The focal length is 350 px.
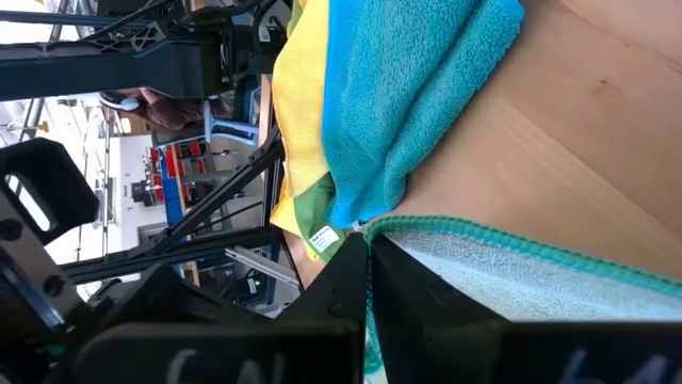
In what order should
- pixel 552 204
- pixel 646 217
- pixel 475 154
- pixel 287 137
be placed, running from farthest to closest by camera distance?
1. pixel 287 137
2. pixel 475 154
3. pixel 552 204
4. pixel 646 217

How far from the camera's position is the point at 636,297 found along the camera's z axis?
134 millimetres

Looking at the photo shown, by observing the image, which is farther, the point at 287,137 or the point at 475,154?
the point at 287,137

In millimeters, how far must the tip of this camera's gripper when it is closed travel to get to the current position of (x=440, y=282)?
38

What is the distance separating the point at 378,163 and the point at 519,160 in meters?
0.128

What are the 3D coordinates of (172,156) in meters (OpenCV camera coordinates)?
(-1.698, -0.360, 3.478)

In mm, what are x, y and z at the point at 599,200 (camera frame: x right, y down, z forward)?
(114, 4, 151)

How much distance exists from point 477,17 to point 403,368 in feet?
0.578

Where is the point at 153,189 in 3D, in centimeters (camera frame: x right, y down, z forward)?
(-199.9, -2.8, 369.3)

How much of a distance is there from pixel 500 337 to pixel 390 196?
25.3 cm

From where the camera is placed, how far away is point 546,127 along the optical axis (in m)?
0.168

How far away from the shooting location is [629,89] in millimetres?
135

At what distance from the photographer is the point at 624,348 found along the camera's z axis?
0.036 metres

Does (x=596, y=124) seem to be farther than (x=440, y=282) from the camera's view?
Yes

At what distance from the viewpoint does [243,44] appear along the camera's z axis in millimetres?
398

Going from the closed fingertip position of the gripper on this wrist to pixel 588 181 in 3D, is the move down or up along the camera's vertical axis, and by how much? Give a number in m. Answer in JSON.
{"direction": "up", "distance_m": 0.023}

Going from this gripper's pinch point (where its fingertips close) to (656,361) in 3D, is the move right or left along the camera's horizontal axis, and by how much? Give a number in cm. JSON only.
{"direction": "right", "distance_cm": 2.3}

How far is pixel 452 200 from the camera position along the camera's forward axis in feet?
0.777

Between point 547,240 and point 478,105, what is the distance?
0.277ft

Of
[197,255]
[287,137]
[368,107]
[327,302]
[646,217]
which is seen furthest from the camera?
[197,255]

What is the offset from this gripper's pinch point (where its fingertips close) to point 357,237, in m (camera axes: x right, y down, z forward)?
(-0.005, -0.005, -0.006)

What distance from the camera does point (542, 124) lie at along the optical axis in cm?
17.0

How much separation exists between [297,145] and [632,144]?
26.4cm

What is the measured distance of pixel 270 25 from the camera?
41.6 cm

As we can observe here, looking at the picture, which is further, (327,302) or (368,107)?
(368,107)

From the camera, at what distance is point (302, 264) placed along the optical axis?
0.609 meters

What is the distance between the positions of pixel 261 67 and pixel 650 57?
0.370 metres
